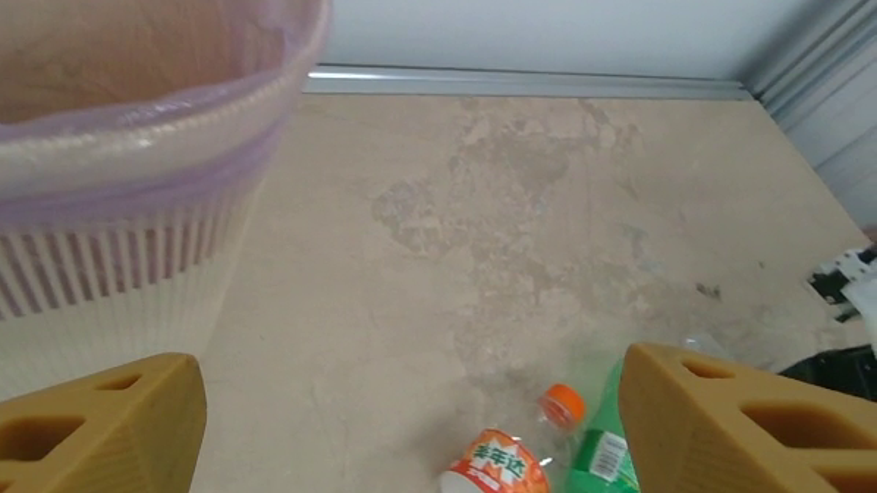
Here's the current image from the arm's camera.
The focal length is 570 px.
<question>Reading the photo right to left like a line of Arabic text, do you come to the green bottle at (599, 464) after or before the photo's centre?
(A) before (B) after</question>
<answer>A</answer>
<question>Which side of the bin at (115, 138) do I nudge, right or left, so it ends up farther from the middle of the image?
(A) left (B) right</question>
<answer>B</answer>
